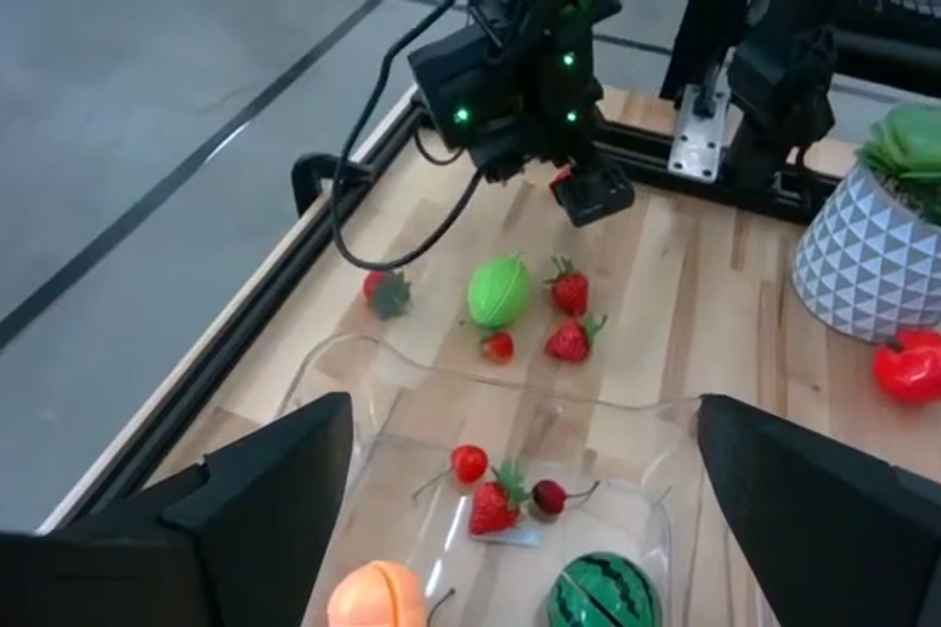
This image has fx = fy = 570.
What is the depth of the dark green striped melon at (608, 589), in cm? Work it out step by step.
True size ≈ 5.5 cm
Edges: (551, 589), (654, 589)
Size in the image = 654 - 551 = 103 px
Distance = focal length × true size / size in the image = 570 × 5.5 / 103 = 30.4 cm
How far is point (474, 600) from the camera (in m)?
0.34
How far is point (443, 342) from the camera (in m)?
0.47
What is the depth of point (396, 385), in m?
0.44
